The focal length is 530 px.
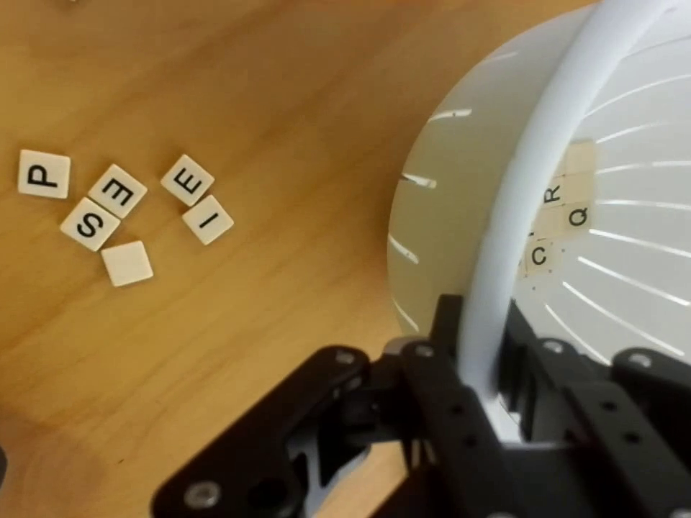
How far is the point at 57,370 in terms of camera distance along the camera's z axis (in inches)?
10.58

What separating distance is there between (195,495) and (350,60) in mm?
247

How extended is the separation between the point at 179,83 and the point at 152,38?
0.070 feet

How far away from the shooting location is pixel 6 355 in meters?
0.259

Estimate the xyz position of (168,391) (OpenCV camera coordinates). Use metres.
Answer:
(-0.095, 0.072, 0.292)

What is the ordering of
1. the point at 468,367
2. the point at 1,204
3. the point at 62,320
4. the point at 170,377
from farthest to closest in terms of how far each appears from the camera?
the point at 170,377 → the point at 62,320 → the point at 1,204 → the point at 468,367

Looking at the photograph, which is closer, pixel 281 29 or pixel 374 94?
pixel 281 29

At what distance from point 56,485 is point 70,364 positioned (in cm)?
6.8

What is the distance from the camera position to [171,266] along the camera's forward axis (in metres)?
0.276

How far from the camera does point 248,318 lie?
0.299 meters

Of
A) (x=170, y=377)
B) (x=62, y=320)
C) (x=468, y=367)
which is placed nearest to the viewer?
(x=468, y=367)

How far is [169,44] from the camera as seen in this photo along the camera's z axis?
0.251 meters

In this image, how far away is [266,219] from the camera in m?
0.288

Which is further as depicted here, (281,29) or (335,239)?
(335,239)

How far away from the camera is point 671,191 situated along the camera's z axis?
28.1 centimetres

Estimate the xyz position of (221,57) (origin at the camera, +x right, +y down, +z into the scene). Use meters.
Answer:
(-0.060, -0.098, 0.260)

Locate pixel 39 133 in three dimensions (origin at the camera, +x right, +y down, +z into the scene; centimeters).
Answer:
(-13.4, -5.5, 24.2)

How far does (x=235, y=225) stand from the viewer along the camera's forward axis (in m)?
0.283

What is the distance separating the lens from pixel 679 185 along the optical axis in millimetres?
277

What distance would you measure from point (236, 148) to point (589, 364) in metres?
0.206

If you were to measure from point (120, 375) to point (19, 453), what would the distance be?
0.193 ft

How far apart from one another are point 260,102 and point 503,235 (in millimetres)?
184
